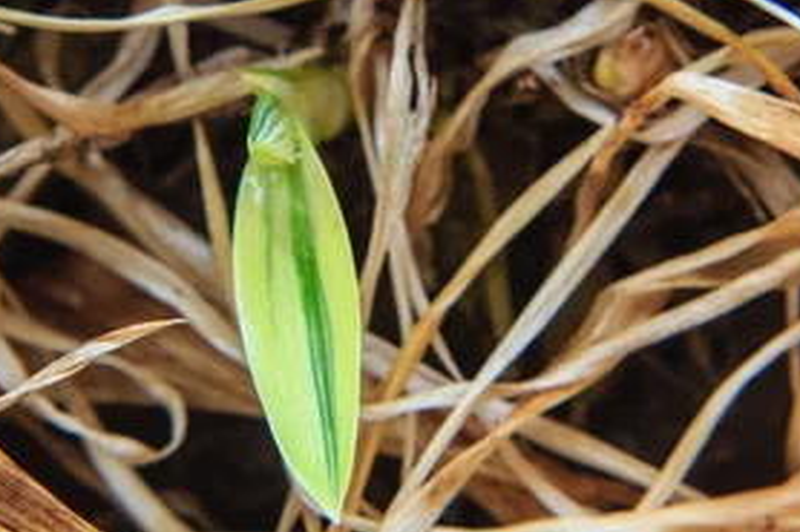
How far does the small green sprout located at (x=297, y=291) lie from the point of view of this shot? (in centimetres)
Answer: about 20.4 centimetres
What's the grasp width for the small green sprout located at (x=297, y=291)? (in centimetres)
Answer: about 1.1 centimetres
